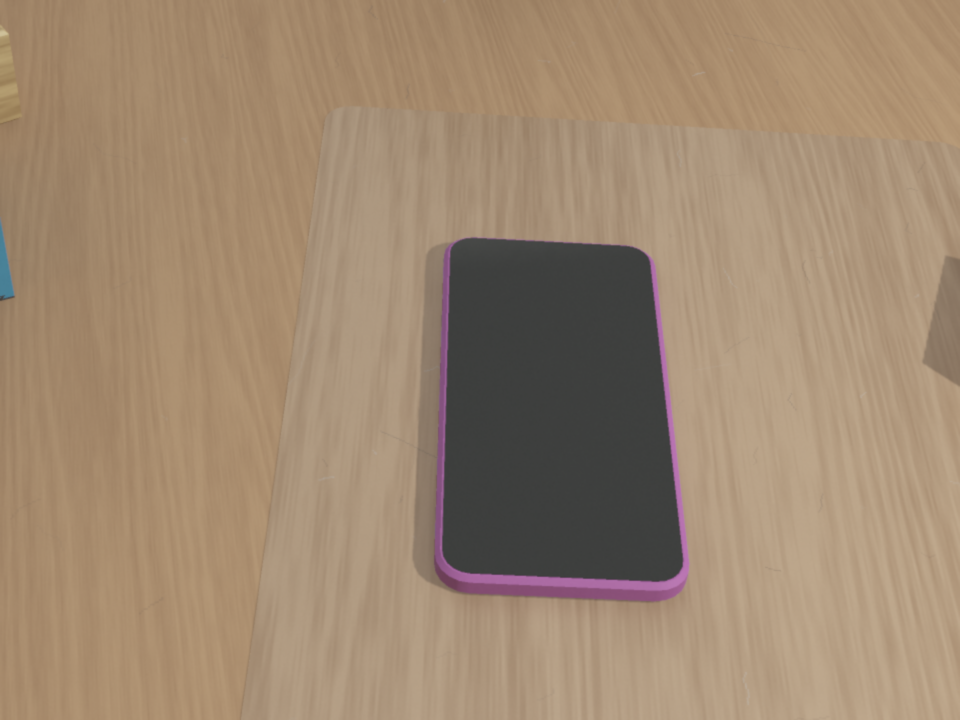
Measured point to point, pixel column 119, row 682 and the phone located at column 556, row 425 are 155mm apart.
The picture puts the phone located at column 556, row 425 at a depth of 506mm.
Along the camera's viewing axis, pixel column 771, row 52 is 684mm out.
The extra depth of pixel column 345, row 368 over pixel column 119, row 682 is 92mm.
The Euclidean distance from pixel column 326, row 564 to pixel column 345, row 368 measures 82mm.
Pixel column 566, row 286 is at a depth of 554mm.
